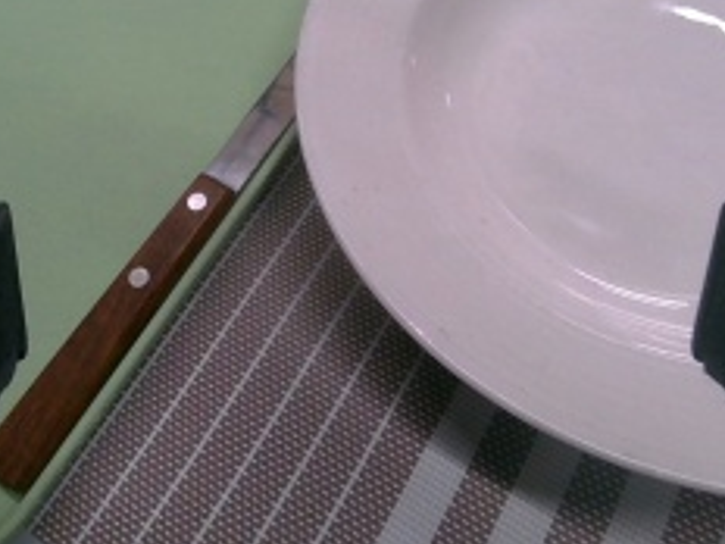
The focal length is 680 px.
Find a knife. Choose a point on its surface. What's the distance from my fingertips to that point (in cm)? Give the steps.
Where the fingertips would meet: at (346, 223), depth ≈ 11.2 cm
Knife: at (20, 448), depth ≈ 17.1 cm
Forward = object depth - fingertip depth = 17.1 - 11.2 = 5.9 cm
Right of the fingertips ≈ -7.8 cm
Down from the fingertips ≈ 6.0 cm
Distance = √(forward² + right² + down²) = √(5.9² + (-7.8)² + 6.0²) = 11.5 cm
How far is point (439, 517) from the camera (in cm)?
16.6
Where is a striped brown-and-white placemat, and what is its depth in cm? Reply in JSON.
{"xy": [295, 442], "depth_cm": 17.8}
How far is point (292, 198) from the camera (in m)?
0.21
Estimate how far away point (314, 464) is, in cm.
17.5
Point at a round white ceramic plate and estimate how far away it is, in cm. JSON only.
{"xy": [632, 23], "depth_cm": 21.8}
